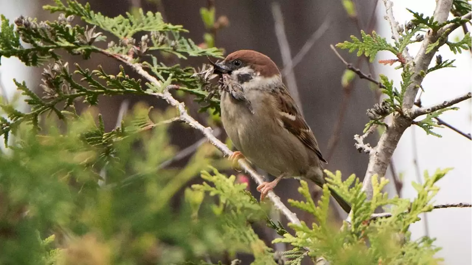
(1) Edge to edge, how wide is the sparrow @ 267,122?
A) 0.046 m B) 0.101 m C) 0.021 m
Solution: A) 0.046 m
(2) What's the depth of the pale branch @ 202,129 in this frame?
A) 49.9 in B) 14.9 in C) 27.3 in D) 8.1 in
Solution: B) 14.9 in
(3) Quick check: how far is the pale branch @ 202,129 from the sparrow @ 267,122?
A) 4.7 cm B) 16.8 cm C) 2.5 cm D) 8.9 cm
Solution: D) 8.9 cm
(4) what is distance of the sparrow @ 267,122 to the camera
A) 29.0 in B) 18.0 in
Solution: B) 18.0 in
